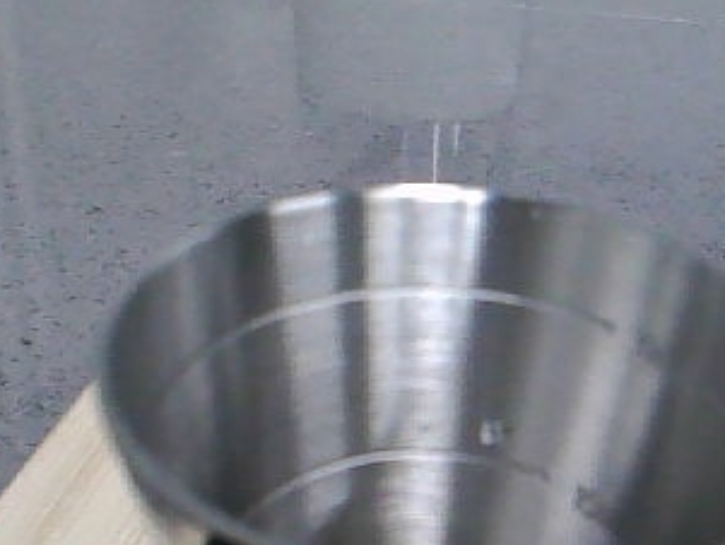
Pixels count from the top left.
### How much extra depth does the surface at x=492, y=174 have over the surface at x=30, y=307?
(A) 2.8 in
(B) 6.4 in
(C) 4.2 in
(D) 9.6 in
C

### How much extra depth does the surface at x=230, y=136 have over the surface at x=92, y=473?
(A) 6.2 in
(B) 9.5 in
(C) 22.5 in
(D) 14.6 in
B

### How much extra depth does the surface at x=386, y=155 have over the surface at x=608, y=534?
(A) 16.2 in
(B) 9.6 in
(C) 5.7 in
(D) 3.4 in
A

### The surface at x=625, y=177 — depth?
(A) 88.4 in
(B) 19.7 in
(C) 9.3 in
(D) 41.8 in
B

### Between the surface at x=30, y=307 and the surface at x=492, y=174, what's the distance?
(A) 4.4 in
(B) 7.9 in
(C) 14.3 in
B

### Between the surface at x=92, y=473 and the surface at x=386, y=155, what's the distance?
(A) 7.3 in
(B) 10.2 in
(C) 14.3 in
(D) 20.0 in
B

